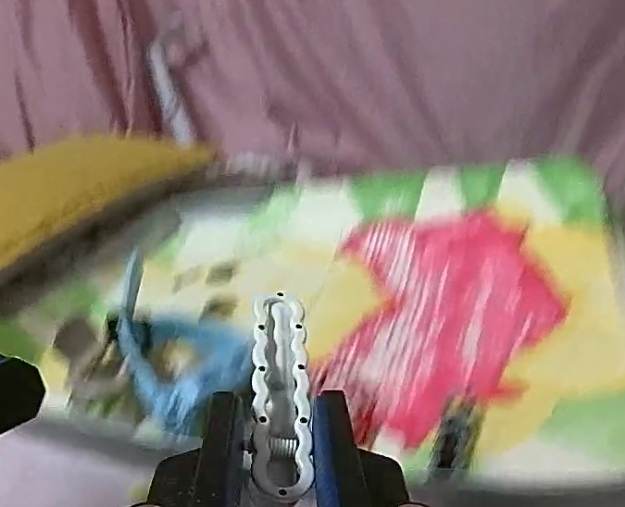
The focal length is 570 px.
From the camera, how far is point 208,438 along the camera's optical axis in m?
0.101

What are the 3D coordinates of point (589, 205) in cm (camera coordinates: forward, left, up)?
(34.3, -18.2, 3.2)

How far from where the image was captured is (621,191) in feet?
3.898

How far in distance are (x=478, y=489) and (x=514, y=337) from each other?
0.128 m

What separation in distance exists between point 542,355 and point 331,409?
0.188m

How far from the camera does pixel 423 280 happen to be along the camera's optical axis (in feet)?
1.139

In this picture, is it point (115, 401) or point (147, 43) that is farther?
point (147, 43)

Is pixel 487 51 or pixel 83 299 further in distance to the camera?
pixel 487 51

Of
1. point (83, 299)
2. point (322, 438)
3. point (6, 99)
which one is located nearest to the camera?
point (322, 438)

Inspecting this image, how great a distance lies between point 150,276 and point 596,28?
42.44 inches

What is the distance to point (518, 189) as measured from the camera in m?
0.368

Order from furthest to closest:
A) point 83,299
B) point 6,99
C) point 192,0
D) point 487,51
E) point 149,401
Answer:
point 6,99
point 192,0
point 487,51
point 83,299
point 149,401

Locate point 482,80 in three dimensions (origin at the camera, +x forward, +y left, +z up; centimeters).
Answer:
(119.8, -38.6, 38.8)

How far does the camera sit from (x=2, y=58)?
1.630 meters

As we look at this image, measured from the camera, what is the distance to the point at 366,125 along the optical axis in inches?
54.11

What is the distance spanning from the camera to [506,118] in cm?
122.5

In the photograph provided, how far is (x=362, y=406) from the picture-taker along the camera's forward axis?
249 mm

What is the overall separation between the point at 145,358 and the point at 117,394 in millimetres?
23

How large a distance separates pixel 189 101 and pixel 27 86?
2.160 ft

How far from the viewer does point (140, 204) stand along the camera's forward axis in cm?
87.6

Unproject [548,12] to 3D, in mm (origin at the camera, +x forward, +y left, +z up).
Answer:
(1056, -506, 508)

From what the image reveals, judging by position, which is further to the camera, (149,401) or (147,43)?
(147,43)

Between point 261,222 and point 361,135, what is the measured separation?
1.003 metres
